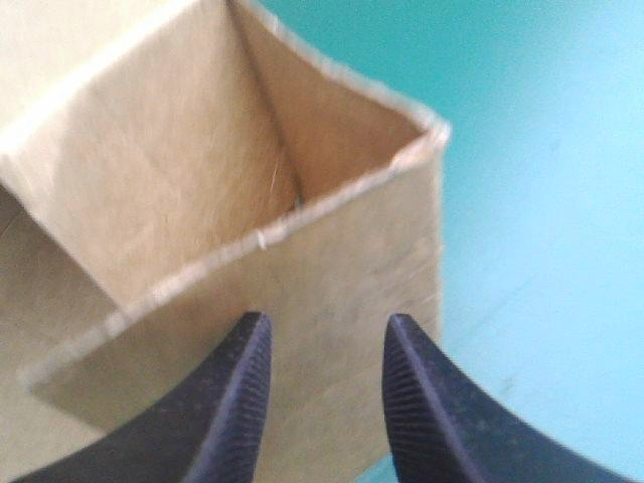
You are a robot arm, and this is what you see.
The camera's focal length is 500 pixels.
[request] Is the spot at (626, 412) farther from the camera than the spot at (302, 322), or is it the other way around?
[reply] The spot at (626, 412).
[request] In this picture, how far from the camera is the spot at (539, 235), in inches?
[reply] Around 11.4in.
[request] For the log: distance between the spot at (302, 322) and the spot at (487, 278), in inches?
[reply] Around 7.1in.
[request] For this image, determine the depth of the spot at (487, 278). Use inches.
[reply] Around 11.2in.
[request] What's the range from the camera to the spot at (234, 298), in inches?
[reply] Around 4.7in.
